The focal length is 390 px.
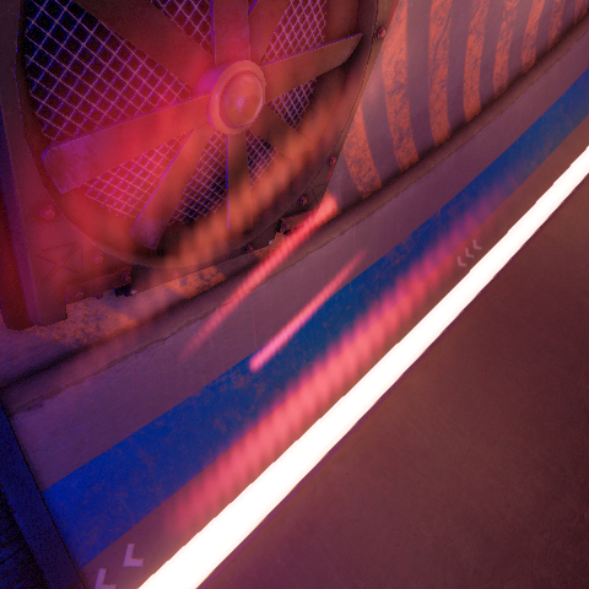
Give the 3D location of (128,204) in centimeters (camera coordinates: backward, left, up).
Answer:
(-542, 232, 125)

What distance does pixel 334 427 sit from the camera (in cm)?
1044

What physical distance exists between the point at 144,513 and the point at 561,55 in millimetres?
19434

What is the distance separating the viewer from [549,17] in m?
13.7

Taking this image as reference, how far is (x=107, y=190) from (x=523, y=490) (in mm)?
11252

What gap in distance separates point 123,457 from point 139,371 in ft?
5.49

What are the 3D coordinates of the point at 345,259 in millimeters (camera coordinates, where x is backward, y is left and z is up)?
(-10595, -1360, 938)

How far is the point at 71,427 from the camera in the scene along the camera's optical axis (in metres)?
6.32

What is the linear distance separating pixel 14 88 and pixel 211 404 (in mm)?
6732

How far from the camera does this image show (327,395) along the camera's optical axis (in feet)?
33.4

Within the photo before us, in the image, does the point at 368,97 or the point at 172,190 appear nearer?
the point at 172,190

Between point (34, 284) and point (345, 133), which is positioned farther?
point (345, 133)

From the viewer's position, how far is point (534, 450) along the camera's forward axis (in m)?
10.5

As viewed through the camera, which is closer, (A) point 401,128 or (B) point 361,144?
(B) point 361,144

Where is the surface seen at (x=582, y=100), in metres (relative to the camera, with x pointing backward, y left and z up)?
(-16.36, -11.78, 7.97)

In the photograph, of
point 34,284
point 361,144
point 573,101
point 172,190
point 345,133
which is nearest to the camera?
point 34,284

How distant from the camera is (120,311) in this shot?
687 centimetres

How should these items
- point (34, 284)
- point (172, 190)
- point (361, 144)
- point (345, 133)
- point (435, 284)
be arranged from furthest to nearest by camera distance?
1. point (435, 284)
2. point (361, 144)
3. point (345, 133)
4. point (172, 190)
5. point (34, 284)

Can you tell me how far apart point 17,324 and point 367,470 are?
26.3 ft

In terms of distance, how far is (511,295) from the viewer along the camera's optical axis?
1348 centimetres

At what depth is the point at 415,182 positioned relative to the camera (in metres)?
11.7

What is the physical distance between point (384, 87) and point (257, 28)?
5.24m

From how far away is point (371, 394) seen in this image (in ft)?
36.9
